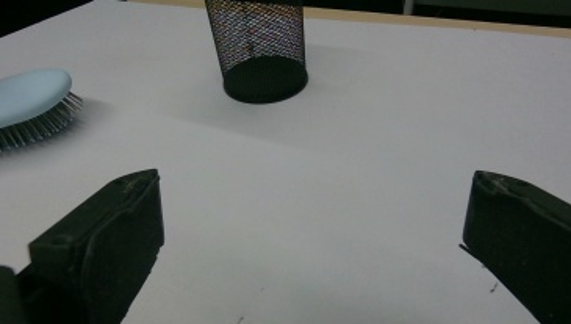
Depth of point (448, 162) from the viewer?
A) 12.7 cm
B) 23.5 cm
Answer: B)
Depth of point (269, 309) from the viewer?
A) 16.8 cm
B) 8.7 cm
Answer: A)
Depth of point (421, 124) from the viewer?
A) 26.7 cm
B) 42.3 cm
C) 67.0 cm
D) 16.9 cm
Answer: A)
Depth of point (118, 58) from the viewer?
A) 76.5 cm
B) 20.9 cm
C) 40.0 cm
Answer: C)
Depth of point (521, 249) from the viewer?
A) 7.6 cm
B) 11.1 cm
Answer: A)
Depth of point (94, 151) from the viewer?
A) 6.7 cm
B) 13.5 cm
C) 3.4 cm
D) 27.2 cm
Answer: D)
